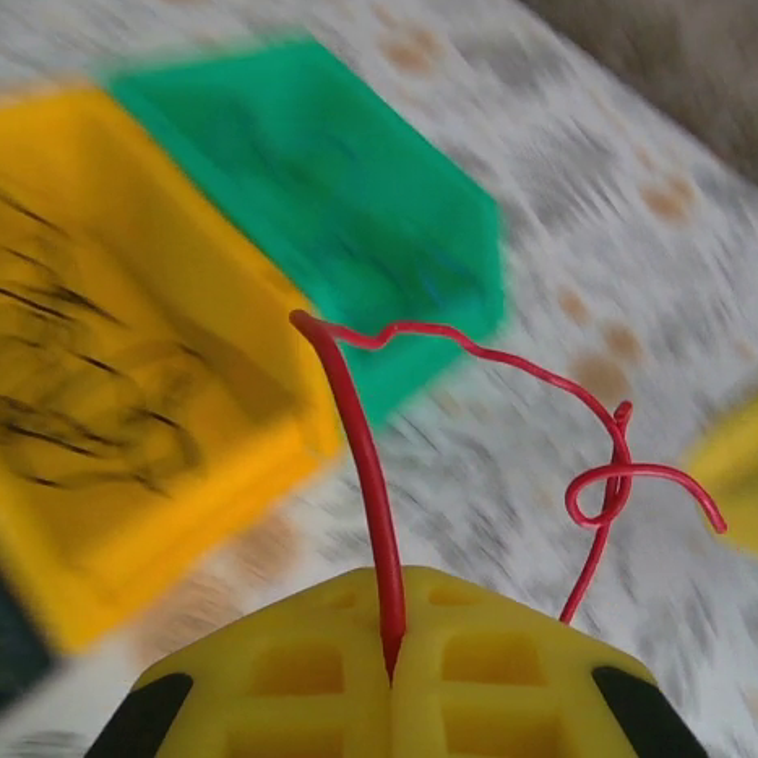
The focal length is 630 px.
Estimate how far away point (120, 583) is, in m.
0.192
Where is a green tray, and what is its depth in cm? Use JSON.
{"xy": [382, 231], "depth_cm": 33.0}
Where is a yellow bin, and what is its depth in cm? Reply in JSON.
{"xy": [83, 351], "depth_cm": 27.2}
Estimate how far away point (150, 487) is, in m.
0.250
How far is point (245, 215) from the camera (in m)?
0.241
